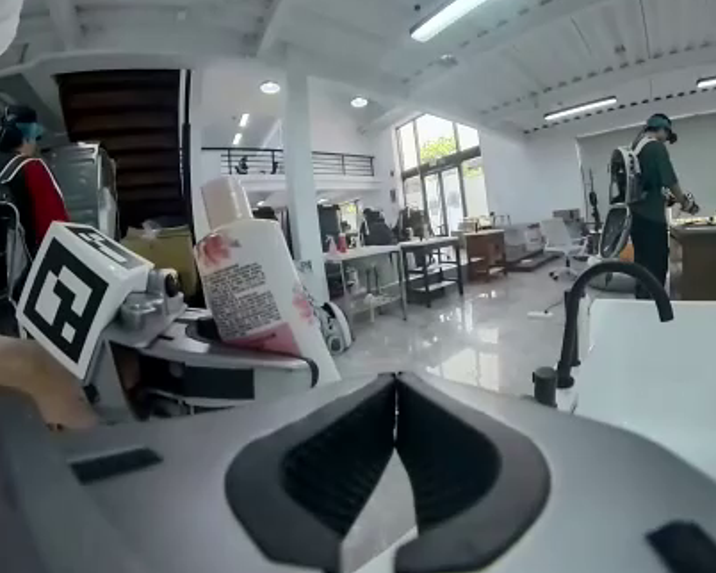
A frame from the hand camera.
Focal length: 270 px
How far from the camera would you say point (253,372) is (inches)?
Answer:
About 6.5 in.
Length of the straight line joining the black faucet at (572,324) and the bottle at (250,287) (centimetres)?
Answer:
About 58.3 cm.
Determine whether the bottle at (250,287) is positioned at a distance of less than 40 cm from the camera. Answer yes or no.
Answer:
Yes.
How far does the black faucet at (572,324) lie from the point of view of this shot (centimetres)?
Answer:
Around 44.9 cm.
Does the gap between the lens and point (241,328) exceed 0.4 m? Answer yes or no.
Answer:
No.
